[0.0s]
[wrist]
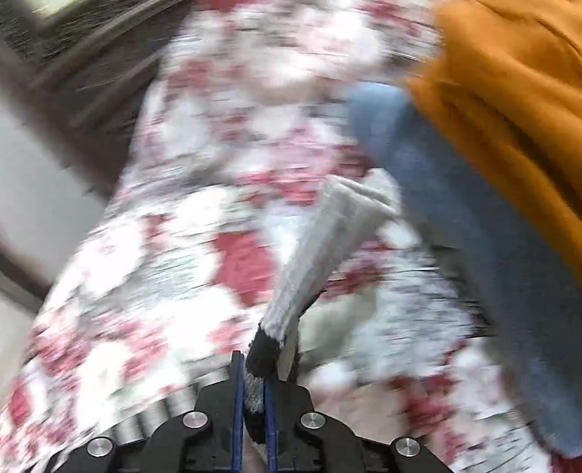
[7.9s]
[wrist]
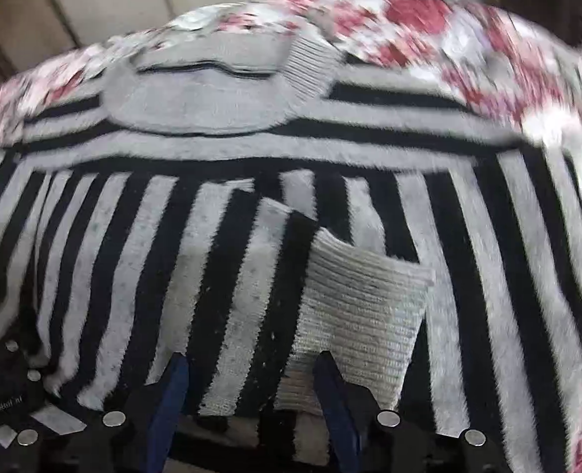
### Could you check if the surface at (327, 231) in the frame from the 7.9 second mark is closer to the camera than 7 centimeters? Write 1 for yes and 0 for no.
0

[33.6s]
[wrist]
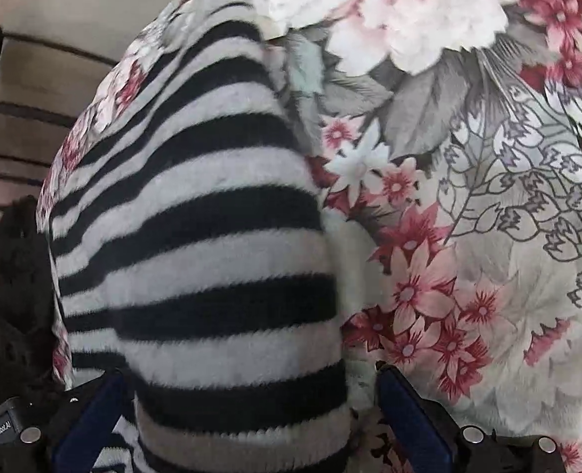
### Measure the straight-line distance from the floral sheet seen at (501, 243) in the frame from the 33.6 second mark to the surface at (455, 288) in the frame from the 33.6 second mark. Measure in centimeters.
It comes to 2.1 centimeters.

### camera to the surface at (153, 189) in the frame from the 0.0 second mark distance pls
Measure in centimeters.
The surface at (153, 189) in the frame from the 0.0 second mark sits about 37.3 centimeters away.

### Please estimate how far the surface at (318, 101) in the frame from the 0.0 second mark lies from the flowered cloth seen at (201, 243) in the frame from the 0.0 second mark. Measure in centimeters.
~18.5 centimeters

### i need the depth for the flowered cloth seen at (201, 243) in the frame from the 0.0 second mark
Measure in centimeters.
29.1 centimeters.

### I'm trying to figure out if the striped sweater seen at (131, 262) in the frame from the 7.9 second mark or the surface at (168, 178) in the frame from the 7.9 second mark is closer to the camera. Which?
The striped sweater seen at (131, 262) in the frame from the 7.9 second mark is the nearer one.

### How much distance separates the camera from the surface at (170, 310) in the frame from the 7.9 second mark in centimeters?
It's about 12.6 centimeters away.

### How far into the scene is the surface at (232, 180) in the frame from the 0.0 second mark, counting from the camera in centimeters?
Approximately 32.1 centimeters.

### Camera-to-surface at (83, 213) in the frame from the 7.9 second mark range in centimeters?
I'd say 15.4 centimeters.

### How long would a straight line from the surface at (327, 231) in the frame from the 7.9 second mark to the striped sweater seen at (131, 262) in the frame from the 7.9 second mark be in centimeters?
Looks like 9.6 centimeters.

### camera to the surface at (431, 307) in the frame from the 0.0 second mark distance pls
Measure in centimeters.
It's about 18.2 centimeters away.

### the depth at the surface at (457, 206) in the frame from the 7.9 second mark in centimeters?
Close to 14.2 centimeters.

